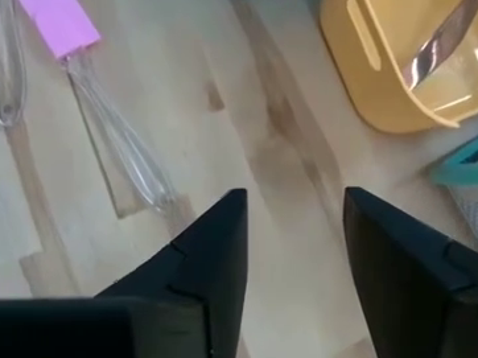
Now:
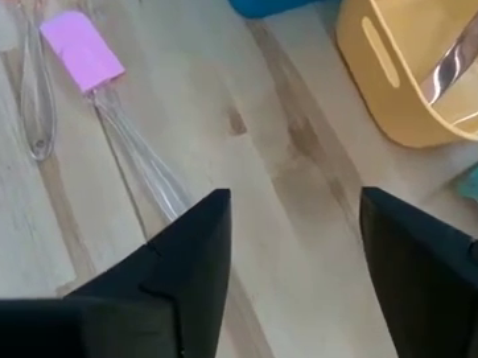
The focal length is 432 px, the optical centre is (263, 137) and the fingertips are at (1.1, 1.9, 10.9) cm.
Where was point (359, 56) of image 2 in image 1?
[342, 38]
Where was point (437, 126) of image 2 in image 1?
[417, 111]
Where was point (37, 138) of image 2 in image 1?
[5, 103]
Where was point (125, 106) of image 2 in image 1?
[100, 75]
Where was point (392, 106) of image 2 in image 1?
[372, 89]
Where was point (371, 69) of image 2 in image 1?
[353, 51]
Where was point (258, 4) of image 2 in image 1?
out of view
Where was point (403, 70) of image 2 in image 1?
[385, 54]
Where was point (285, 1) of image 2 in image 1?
out of view
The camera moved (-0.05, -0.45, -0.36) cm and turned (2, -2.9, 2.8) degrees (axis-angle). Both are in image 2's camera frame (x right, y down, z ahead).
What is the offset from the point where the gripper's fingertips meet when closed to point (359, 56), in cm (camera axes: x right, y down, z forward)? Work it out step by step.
Same point in image 1: (342, 38)
Lens distortion: small
Without the rotation = (342, 38) rotated by (-2, 2.9, -2.8) degrees = (360, 49)
Disparity in y = 49 - 56 = -7 px, too small to triangulate
Depth by eye ≈ 28.8 cm
Right of the camera = (x - centre x) · depth / focal length = (359 - 263) · 28.8 / 432 = 6.4 cm
Down from the camera = (y - centre y) · depth / focal length = (56 - 137) · 28.8 / 432 = -5.4 cm
Offset = (right, down, depth) - fingertips = (6.4, -5.4, 28.8) - (1.1, 1.9, 10.9) = (5.3, -7.3, 17.9) cm
Between the fingers? no
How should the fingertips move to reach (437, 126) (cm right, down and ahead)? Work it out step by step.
Same point in image 1: (417, 111)
Lens distortion: small
Without the rotation = (417, 111) rotated by (-2, 2.9, -2.8) degrees = (441, 118)
Disparity in y = 118 - 126 = -8 px, too small to triangulate
Depth by eye ≈ 23.7 cm
Right of the camera = (x - centre x) · depth / focal length = (437 - 263) · 23.7 / 432 = 9.5 cm
Down from the camera = (y - centre y) · depth / focal length = (126 - 137) · 23.7 / 432 = -0.6 cm
Offset = (right, down, depth) - fingertips = (9.5, -0.6, 23.7) - (1.1, 1.9, 10.9) = (8.4, -2.5, 12.8) cm
Between the fingers? no
